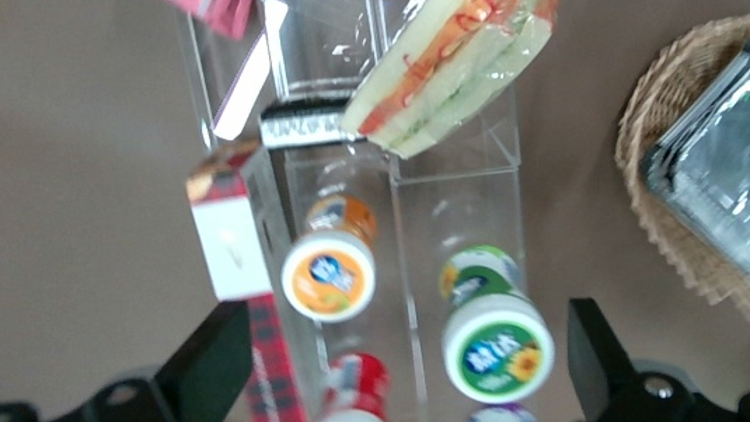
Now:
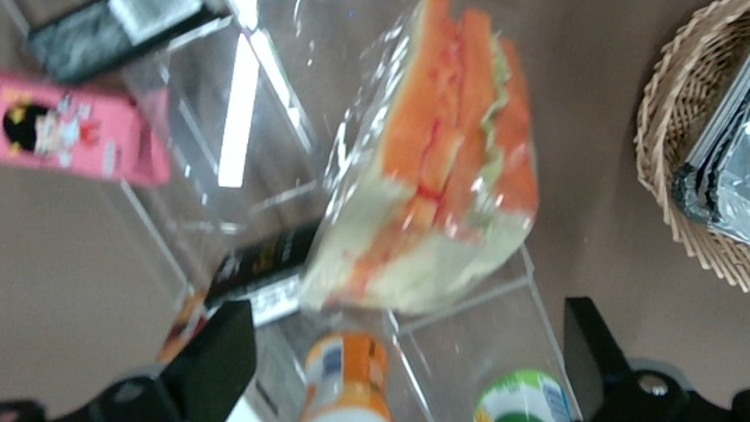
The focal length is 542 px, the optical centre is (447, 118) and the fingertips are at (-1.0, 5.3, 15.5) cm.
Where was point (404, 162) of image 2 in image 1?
out of view
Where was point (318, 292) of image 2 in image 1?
[363, 111]
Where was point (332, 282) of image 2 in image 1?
[380, 96]
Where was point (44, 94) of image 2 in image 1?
out of view
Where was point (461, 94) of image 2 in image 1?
out of view
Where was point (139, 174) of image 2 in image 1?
[222, 24]
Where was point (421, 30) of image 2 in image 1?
out of view
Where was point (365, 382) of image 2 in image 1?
[358, 228]
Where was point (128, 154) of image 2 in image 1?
[220, 3]
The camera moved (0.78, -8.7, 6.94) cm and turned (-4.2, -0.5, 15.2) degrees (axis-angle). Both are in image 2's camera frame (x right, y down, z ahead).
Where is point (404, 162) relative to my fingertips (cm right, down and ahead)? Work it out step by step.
In image 1: out of view, so can't triangulate
Depth: about 14.2 cm
Right of the camera = (x - centre x) * depth / focal length = (404 - 447) * 14.2 / 542 = -1.1 cm
Down from the camera = (y - centre y) * depth / focal length = (162 - 118) * 14.2 / 542 = 1.2 cm
Offset = (right, down, depth) - fingertips = (-1.1, 1.2, 14.2) - (-1.0, 5.3, 15.5) = (-0.1, -4.1, -1.3) cm
Between the fingers? no
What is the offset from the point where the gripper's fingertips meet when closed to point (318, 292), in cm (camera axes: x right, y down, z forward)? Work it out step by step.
In image 1: (363, 111)
Lens distortion: small
Corrected for the turn = (363, 111) rotated by (4.2, 0.5, -15.2) degrees = (363, 93)
Disparity in y = 93 - 292 = -199 px
Pixels from centre = 93 - 118 = -25 px
Depth = (focal length * move down - pixels from centre * move ahead) / disparity = (542 * (-8.7) - (-25) * 6.94) / (-199) = (-4715.4 - (-173.5)) / (-199) = -4541.9 / (-199) = 22.8 cm
Right of the camera = (x - centre x) * depth / focal length = (318 - 447) * 22.8 / 542 = -5.4 cm
Down from the camera = (y - centre y) * depth / focal length = (292 - 118) * 22.8 / 542 = 7.3 cm
Offset = (right, down, depth) - fingertips = (-5.4, 7.3, 22.8) - (-1.0, 5.3, 15.5) = (-4.4, 2.0, 7.3) cm
Between the fingers? no
